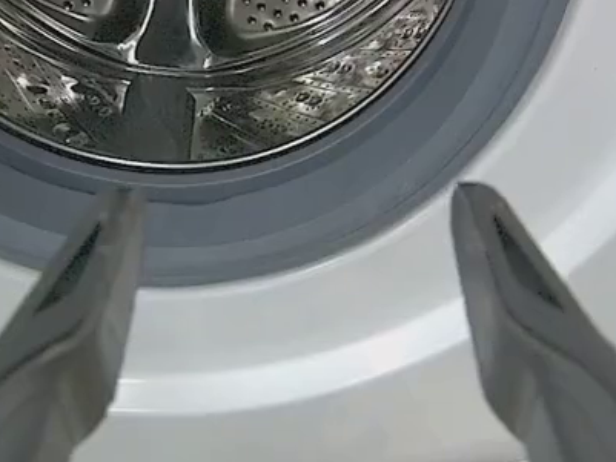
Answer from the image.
Relative to the camera, the point at (163, 273) sits at a depth of 38.4 centimeters.
From where the picture was taken, the point at (226, 303) is about 40.4 centimeters away.
Along the camera's viewing axis, the point at (361, 409) is 44.0 centimeters out.
Between the point at (521, 9) and the point at (183, 461), the more distant from the lens is the point at (183, 461).
Looking through the camera, the point at (381, 327) is about 42.3 centimeters away.
Looking through the camera, the point at (283, 445) is about 45.9 centimeters away.
